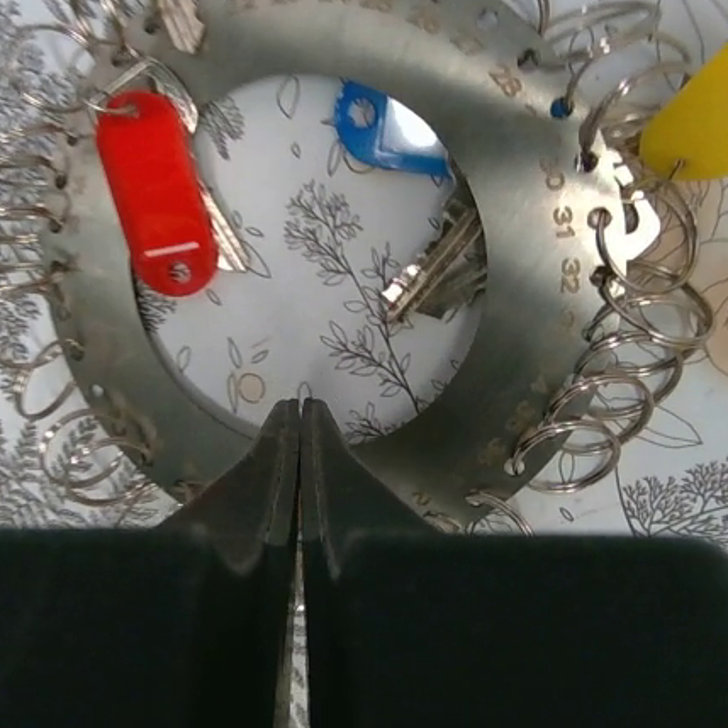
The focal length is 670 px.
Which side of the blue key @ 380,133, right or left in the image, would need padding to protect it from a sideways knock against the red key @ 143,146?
left
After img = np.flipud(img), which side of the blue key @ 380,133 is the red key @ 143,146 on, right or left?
left
